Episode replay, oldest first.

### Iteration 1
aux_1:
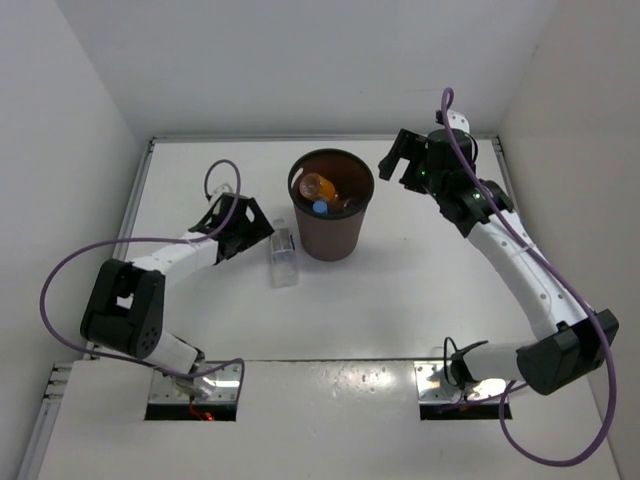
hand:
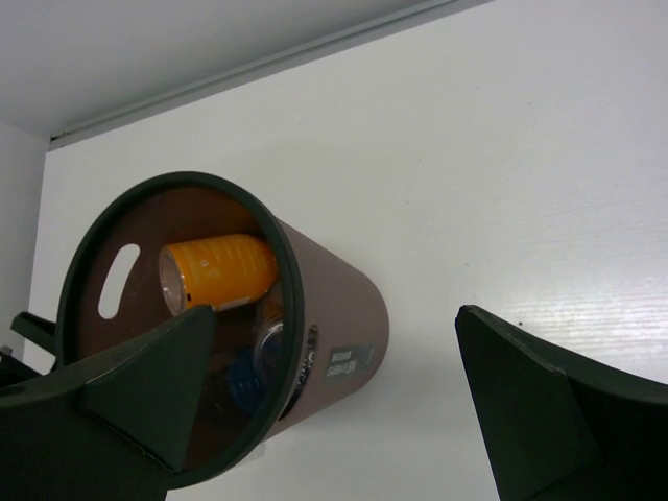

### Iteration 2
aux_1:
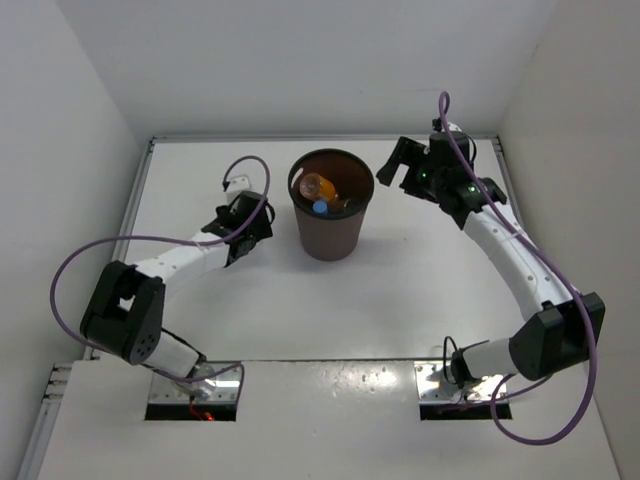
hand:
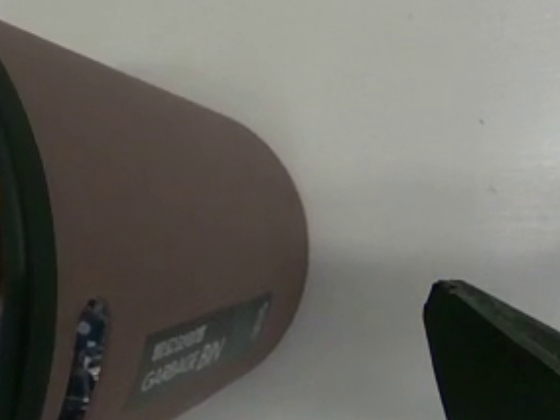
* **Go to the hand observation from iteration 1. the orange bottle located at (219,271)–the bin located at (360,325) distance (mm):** 123
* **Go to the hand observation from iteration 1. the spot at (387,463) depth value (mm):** 421
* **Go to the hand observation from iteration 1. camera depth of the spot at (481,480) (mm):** 385
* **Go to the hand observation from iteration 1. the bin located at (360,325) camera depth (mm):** 346
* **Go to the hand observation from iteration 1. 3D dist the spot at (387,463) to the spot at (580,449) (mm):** 391
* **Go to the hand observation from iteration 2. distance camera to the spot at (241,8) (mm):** 420
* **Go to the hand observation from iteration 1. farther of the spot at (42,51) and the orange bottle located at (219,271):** spot at (42,51)
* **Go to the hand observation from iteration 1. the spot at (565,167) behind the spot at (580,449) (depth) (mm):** 333
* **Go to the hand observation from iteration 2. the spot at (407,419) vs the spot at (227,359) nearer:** spot at (227,359)
